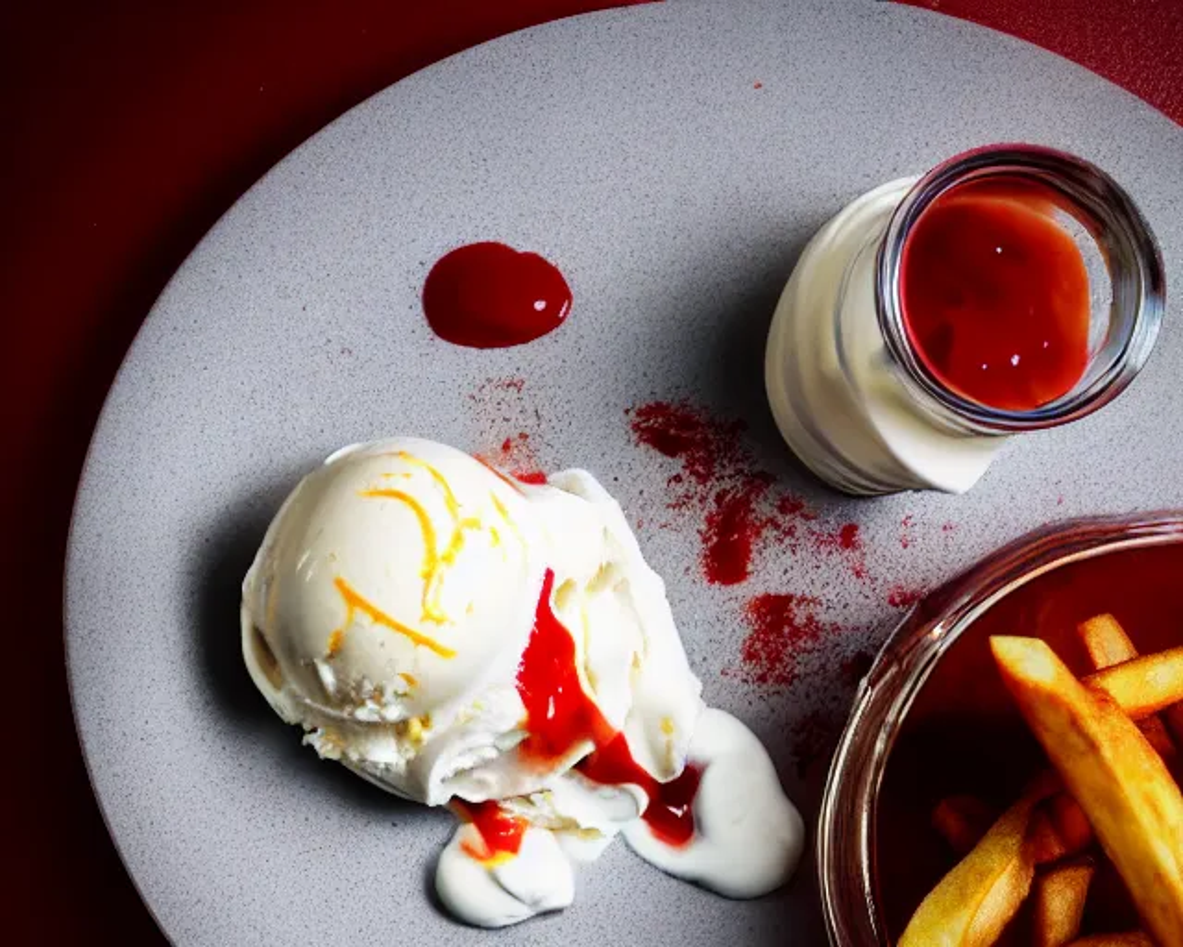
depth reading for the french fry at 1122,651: 341 mm
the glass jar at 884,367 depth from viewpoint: 342 mm
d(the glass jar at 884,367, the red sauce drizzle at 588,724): 87 mm
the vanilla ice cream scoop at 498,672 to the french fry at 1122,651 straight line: 110 mm
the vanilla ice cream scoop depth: 353 mm
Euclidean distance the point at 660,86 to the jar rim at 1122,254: 101 mm
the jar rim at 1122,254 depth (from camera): 340 mm
